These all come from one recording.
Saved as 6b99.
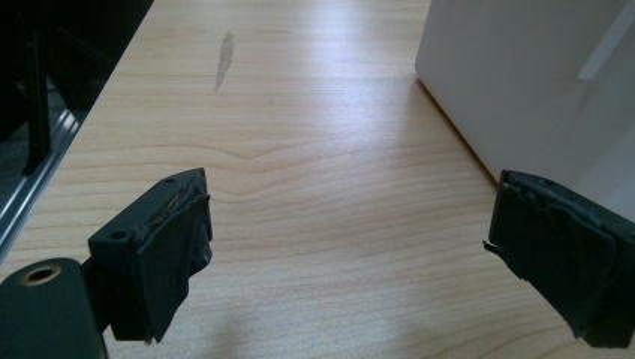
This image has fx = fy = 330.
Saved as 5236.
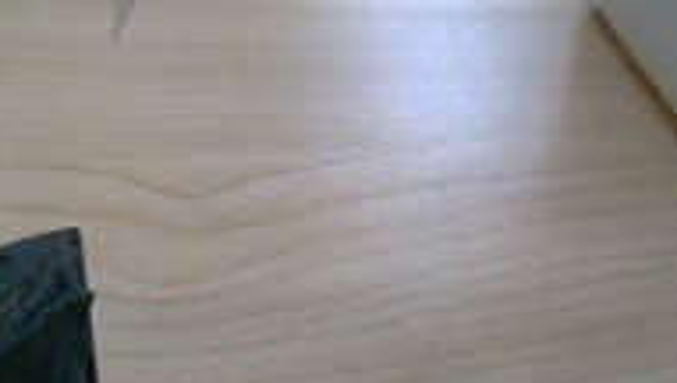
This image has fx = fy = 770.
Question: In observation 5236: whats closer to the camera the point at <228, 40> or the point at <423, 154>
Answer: The point at <423, 154> is in front.

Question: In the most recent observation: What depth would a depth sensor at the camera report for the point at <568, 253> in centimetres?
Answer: Depth: 16.6 centimetres.

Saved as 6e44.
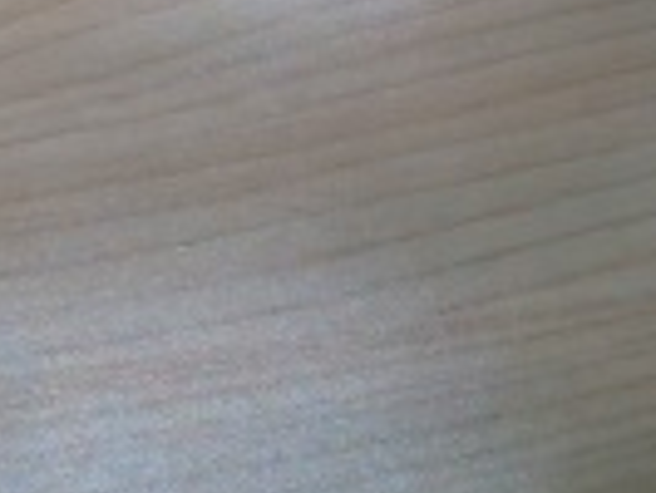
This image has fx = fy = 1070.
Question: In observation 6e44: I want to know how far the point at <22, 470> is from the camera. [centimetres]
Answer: It's 11.0 centimetres away.

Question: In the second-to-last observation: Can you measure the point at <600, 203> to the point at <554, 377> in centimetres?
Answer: Approximately 5.4 centimetres.

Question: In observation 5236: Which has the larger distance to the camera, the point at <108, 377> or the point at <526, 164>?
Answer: The point at <526, 164>, I'd say.

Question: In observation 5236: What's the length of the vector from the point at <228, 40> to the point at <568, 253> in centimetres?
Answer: About 11.1 centimetres.

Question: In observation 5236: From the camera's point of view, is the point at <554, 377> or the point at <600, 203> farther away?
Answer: The point at <600, 203>.

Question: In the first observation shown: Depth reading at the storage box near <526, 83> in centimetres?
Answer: I'd estimate 14.0 centimetres.

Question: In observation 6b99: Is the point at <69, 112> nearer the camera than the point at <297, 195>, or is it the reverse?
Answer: The point at <297, 195> is the nearer one.

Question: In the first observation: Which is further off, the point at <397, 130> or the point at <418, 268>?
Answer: The point at <397, 130> is farther.

